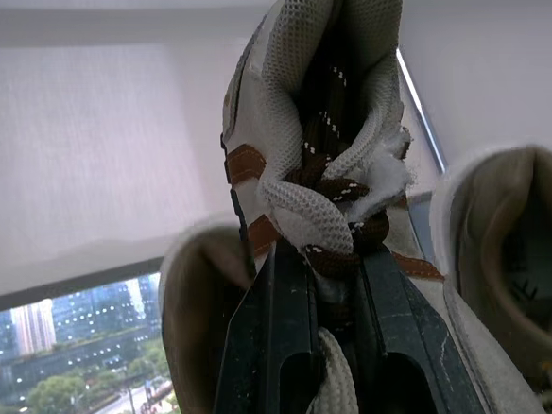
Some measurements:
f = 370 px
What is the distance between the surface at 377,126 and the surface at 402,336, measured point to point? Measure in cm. About 4.5 cm
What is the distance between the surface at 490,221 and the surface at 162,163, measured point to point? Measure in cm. About 88.2 cm
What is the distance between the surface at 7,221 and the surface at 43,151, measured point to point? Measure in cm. About 17.9 cm
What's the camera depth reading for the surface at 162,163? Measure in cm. About 94.9 cm
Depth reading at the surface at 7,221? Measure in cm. About 82.4 cm
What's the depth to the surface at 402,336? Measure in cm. About 6.1 cm
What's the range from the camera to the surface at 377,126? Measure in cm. About 8.2 cm
